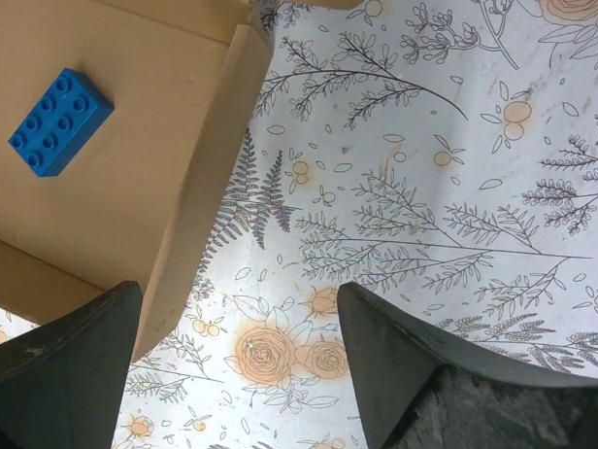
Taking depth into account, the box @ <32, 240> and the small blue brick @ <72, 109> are 0.105 m apart.
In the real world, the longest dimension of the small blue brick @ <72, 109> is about 0.066 m.
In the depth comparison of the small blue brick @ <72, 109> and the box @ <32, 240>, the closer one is the small blue brick.
